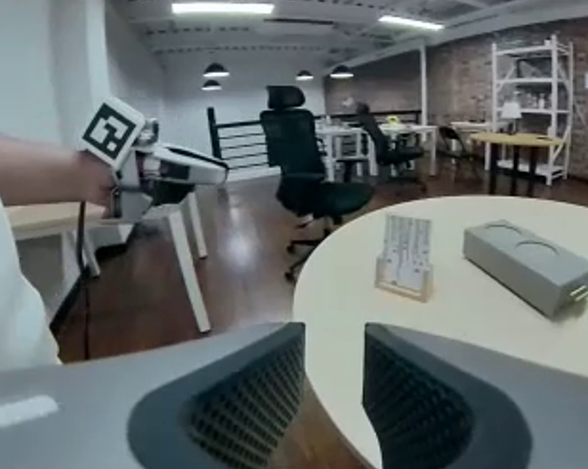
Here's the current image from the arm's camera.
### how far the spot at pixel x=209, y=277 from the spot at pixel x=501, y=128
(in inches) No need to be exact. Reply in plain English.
The spot at pixel x=501, y=128 lies at a distance from the spot at pixel x=209, y=277 of about 176 inches.

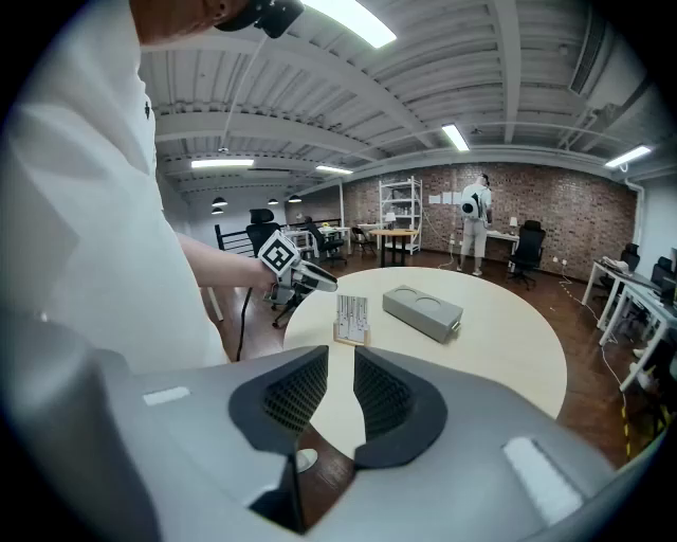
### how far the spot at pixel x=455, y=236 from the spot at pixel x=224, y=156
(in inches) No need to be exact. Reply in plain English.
The spot at pixel x=224, y=156 lies at a distance from the spot at pixel x=455, y=236 of about 229 inches.

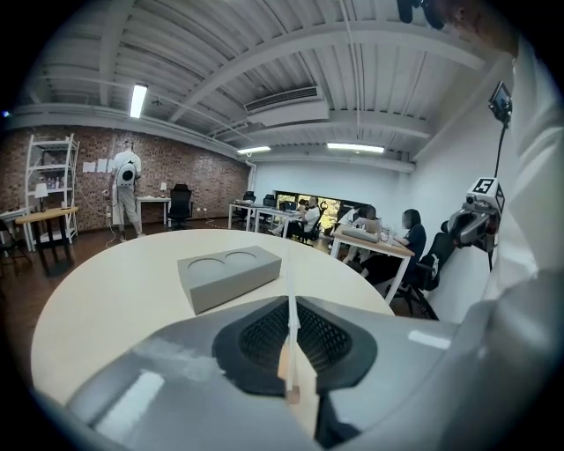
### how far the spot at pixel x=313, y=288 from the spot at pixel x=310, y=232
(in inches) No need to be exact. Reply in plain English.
The spot at pixel x=310, y=232 lies at a distance from the spot at pixel x=313, y=288 of about 86 inches.

